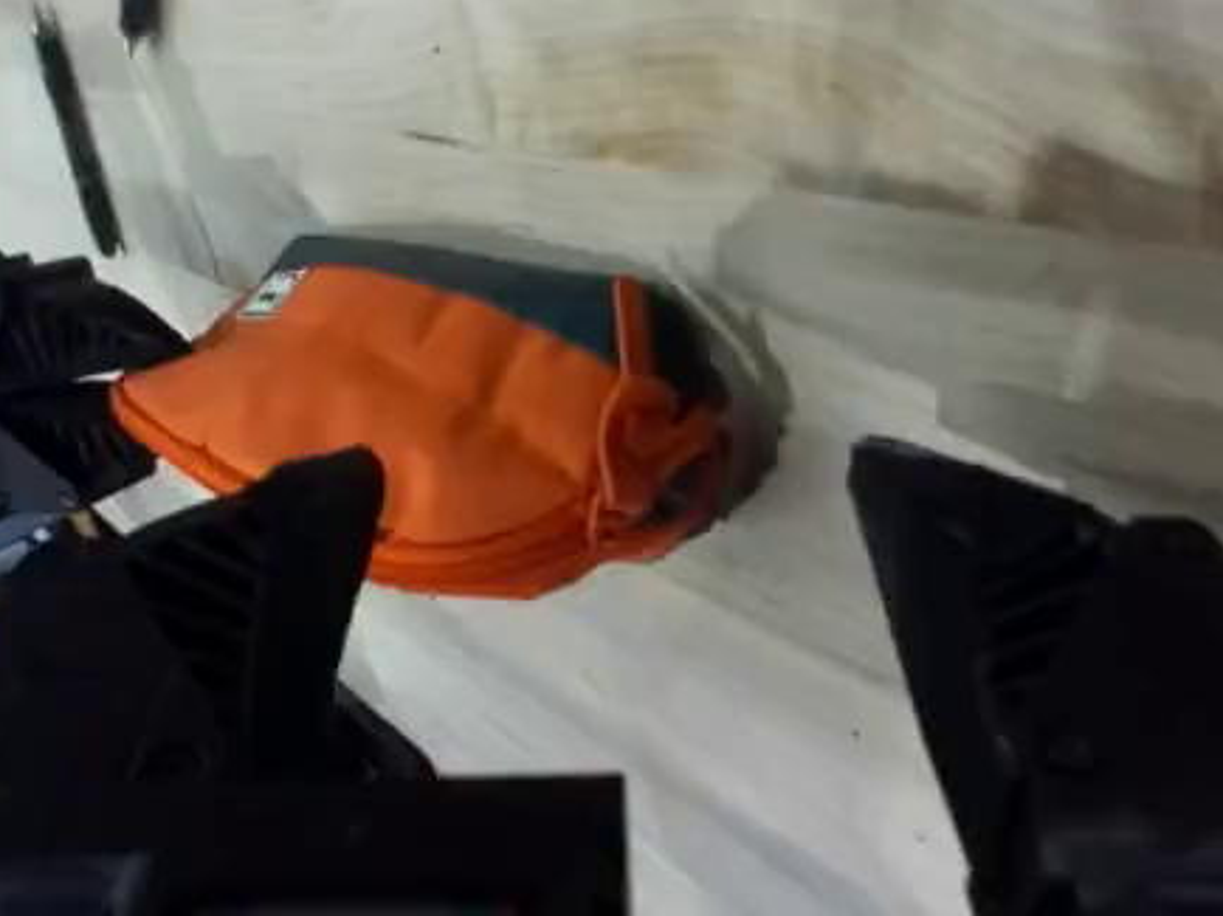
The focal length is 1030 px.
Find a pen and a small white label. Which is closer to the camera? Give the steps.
Pen: at (49, 38), depth ≈ 50.3 cm
Small white label: at (263, 305), depth ≈ 34.3 cm
Comparison: 34.3 < 50.3
Closer to the camera: small white label
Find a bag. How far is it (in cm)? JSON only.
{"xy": [519, 381], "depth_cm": 25.0}
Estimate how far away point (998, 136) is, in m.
0.181
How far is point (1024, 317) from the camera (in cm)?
19.3
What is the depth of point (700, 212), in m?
0.242
